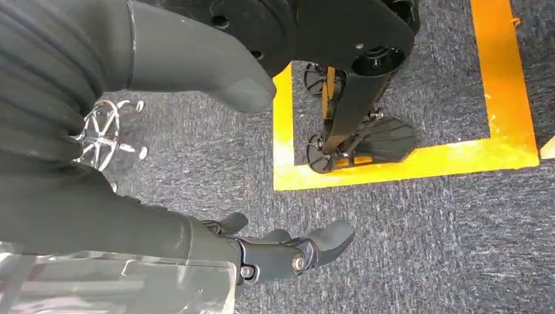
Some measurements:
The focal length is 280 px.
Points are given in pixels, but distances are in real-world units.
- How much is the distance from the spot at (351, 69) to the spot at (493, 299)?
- 50.3 cm
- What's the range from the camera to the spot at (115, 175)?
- 118.5 cm
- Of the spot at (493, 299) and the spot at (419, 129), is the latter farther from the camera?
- yes
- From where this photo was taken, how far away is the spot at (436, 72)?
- 61.6 cm
